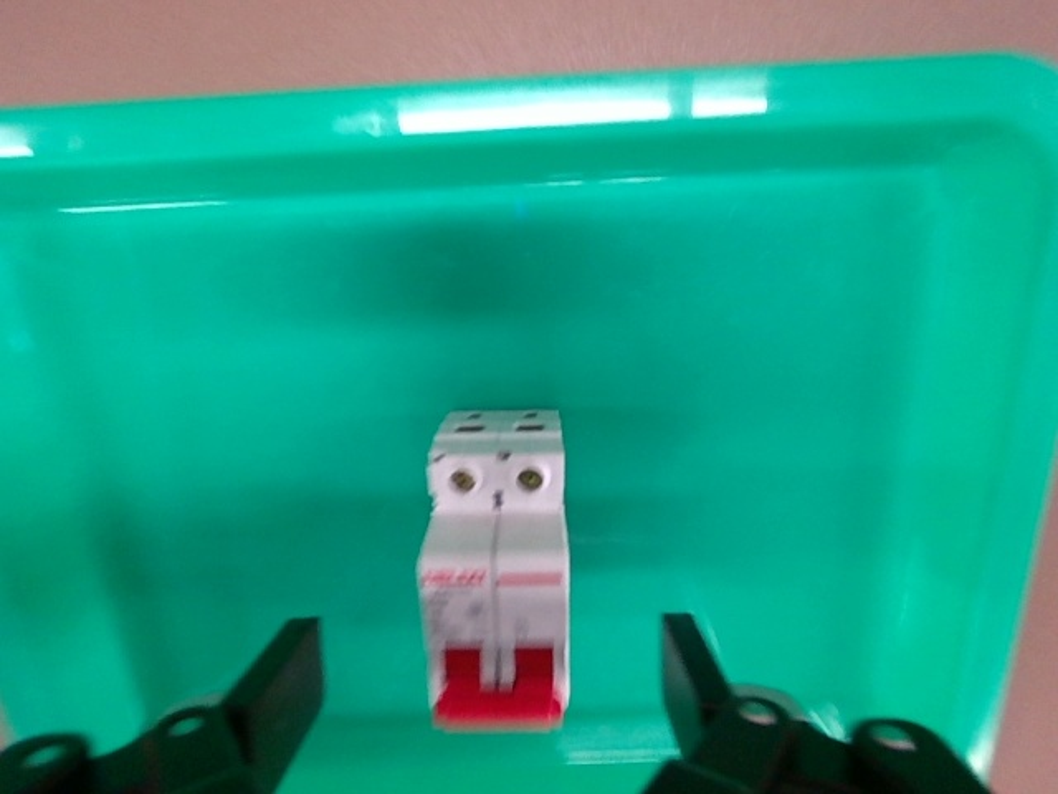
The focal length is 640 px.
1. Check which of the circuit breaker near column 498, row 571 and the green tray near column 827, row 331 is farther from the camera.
the green tray
